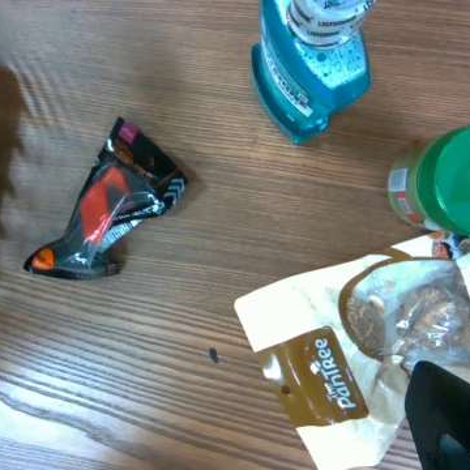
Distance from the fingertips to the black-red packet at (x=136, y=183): 247mm.
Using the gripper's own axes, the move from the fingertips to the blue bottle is 53mm to the right, 57mm up and 140mm forward.
